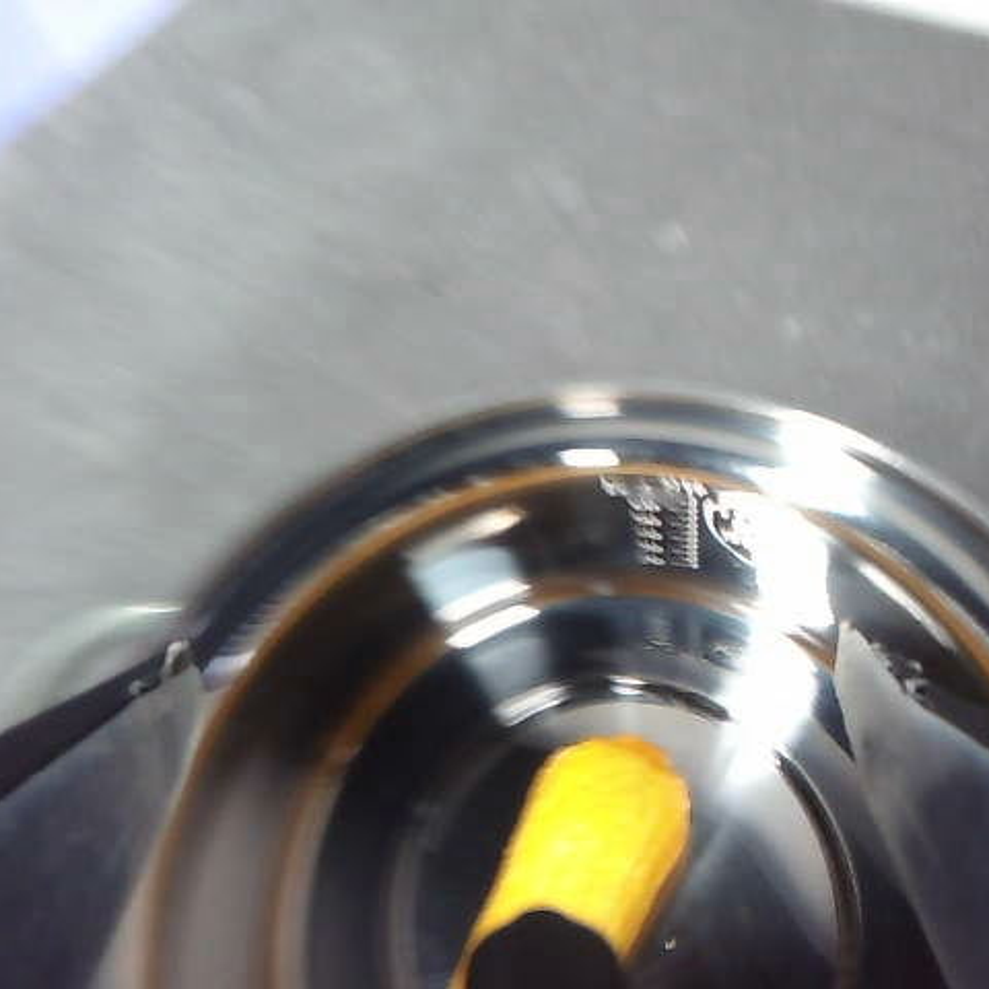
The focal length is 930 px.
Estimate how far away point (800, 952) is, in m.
0.264
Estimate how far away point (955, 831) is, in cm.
10.5
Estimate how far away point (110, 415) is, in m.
0.460
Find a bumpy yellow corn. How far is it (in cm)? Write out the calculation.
Location: (596, 849)
Edge pixels: (507, 845), (655, 907)
Apparent size = sqrt((655 - 507)**2 + (907 - 845)**2) = 160 px
Physical size ~ 4.2 cm
Distance = focal length * physical size / apparent size = 930 * 4.2 / 160 = 24.4 cm
